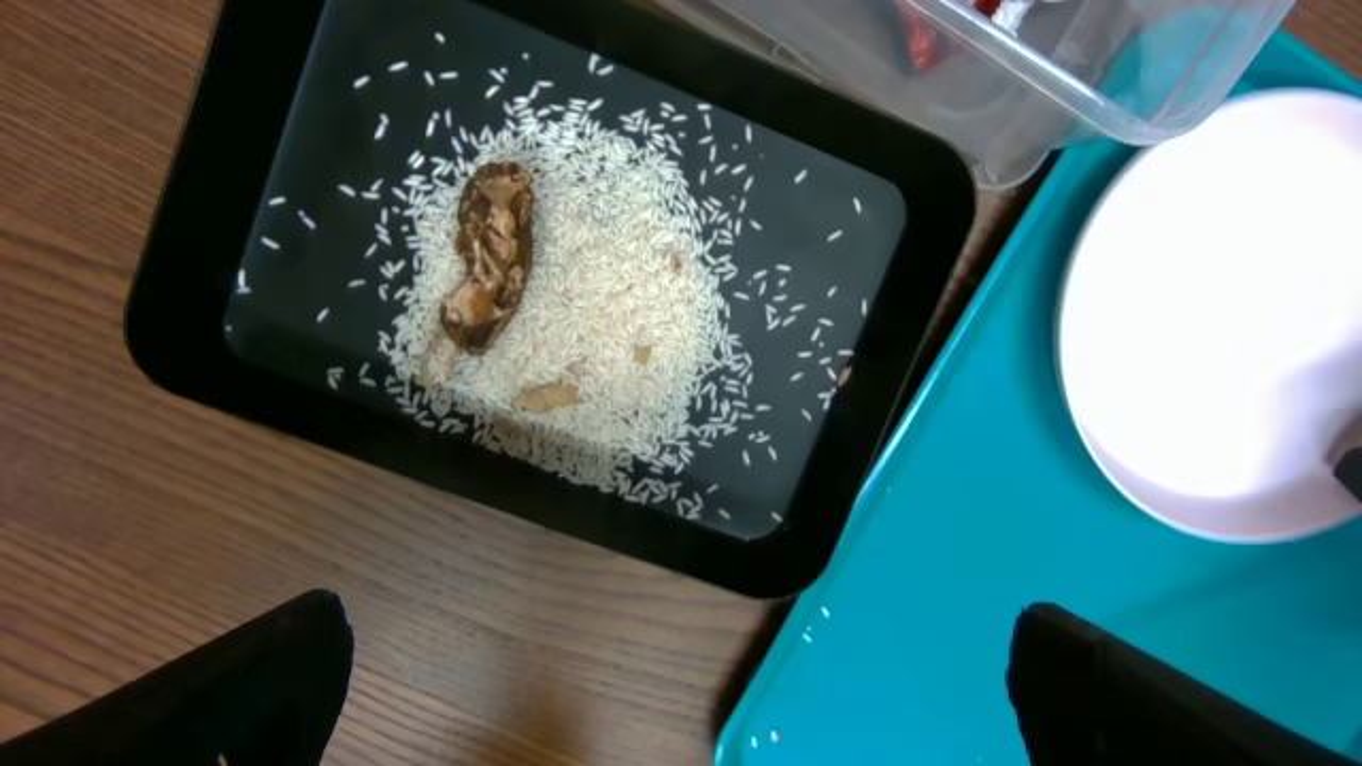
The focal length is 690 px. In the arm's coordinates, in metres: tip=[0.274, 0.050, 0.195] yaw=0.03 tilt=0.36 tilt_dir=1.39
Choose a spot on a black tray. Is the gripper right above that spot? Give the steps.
Black tray: at (247, 371)
Spot straight below the gripper: (644, 413)
Gap right in the picture ≈ -0.161 m
Gap up in the picture ≈ 0.018 m
Picture right, in the arm's axes = (cos(yaw), sin(yaw)) = (cos(0.03), sin(0.03)) = (1.000, 0.030)
Picture up, in the arm's axes = (-sin(yaw), cos(yaw)) = (-0.030, 1.000)
Move = gap right × picture right + gap up × picture up = -0.161 × (1.000, 0.030) + 0.018 × (-0.030, 1.000) = (-0.162, 0.013) m
Goal = tip + move = (0.274, 0.050) + (-0.162, 0.013) = (0.112, 0.063) m
Length of the move = √((-0.162)² + 0.013²) = 0.163 m
Lined up (within 0.02 m)? 0.163 ≥ 0.02, so no
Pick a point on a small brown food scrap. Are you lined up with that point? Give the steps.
Small brown food scrap: at (494, 237)
Spot straight below the gripper: (644, 413)
Gap right in the picture ≈ -0.056 m
Gap up in the picture ≈ 0.071 m
Picture right, in the arm's axes = (cos(yaw), sin(yaw)) = (cos(0.03), sin(0.03)) = (1.000, 0.030)
Picture up, in the arm's axes = (-sin(yaw), cos(yaw)) = (-0.030, 1.000)
Move = gap right × picture right + gap up × picture up = -0.056 × (1.000, 0.030) + 0.071 × (-0.030, 1.000) = (-0.058, 0.069) m
Goal = tip + move = (0.274, 0.050) + (-0.058, 0.069) = (0.216, 0.119) m
Length of the move = √((-0.058)² + 0.069²) = 0.090 m
Lined up (within 0.02 m)? 0.090 ≥ 0.02, so no
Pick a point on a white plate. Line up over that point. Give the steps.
White plate: at (1214, 288)
Spot straight below the gripper: (644, 413)
Gap right in the picture ≈ 0.247 m
Gap up in the picture ≈ 0.056 m
Picture right, in the arm's axes = (cos(yaw), sin(yaw)) = (cos(0.03), sin(0.03)) = (1.000, 0.030)
Picture up, in the arm's axes = (-sin(yaw), cos(yaw)) = (-0.030, 1.000)
Move = gap right × picture right + gap up × picture up = 0.247 × (1.000, 0.030) + 0.056 × (-0.030, 1.000) = (0.245, 0.063) m
Goal = tip + move = (0.274, 0.050) + (0.245, 0.063) = (0.519, 0.113) m
Length of the move = √(0.245² + 0.063²) = 0.253 m
Lined up before the move (within 0.02 m)? 0.253 ≥ 0.02, so no
